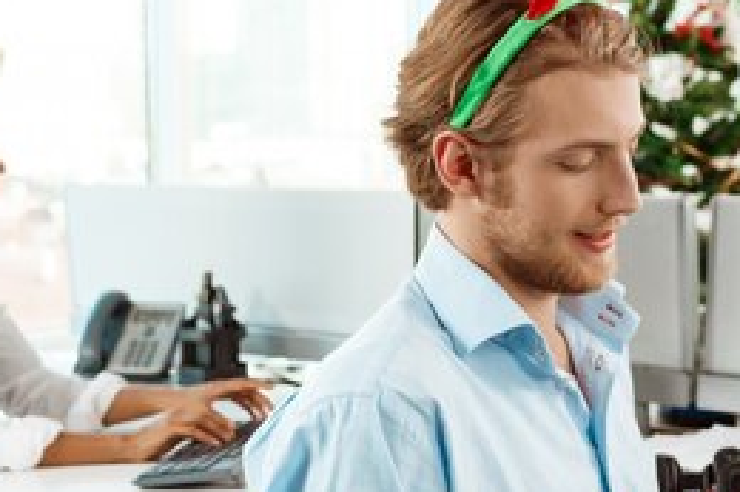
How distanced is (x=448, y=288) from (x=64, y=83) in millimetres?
3293

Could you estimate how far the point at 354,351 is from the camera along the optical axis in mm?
1527

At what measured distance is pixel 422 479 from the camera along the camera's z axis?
145 centimetres

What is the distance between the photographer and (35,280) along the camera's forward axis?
4.59 metres

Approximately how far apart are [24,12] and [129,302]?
4.24 feet

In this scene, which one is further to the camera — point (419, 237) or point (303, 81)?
point (303, 81)

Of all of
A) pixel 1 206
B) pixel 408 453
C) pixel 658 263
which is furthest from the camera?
pixel 1 206

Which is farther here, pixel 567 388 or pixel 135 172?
pixel 135 172

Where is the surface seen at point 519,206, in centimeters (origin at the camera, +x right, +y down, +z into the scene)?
(13, -3, 157)

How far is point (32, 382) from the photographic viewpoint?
324cm

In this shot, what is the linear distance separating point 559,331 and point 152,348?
1.83 m

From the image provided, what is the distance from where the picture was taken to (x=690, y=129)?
4.00 metres

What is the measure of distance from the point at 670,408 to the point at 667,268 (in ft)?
0.95

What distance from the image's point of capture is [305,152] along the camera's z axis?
527cm

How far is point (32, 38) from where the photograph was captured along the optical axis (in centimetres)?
463

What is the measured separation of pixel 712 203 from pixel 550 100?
1.48 m

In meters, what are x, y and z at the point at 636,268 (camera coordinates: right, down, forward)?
(0.45, 0.04, 3.03)

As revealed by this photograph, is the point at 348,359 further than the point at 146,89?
No

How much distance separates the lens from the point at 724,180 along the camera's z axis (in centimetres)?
403

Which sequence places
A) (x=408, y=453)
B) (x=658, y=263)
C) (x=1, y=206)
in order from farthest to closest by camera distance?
1. (x=1, y=206)
2. (x=658, y=263)
3. (x=408, y=453)

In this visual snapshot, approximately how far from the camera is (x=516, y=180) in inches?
61.5

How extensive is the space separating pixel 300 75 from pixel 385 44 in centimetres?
45

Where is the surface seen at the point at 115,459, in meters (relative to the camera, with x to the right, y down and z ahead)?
(-0.40, 0.34, 2.81)
